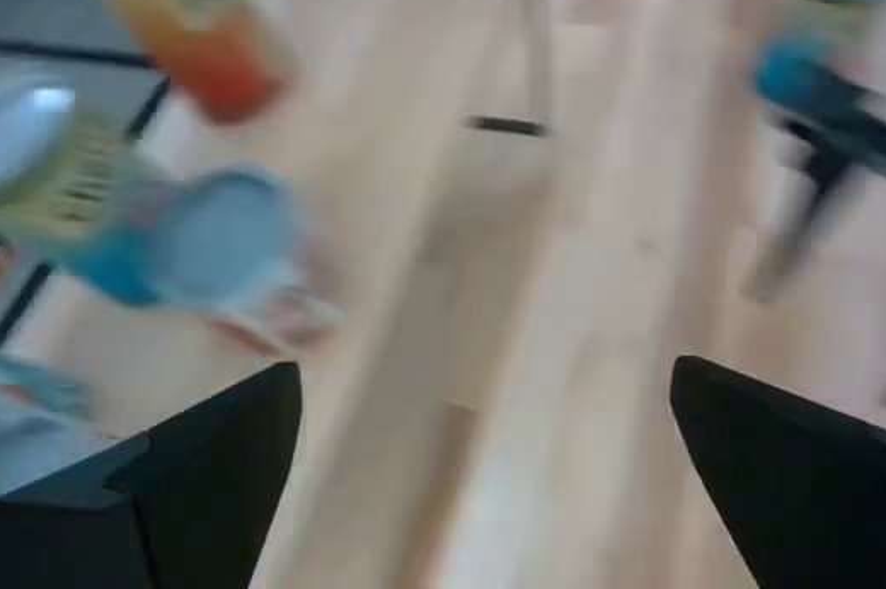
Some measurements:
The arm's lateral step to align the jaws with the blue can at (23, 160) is 0.16m left.
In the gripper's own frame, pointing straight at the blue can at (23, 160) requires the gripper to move up.
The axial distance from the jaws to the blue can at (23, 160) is 0.10m.
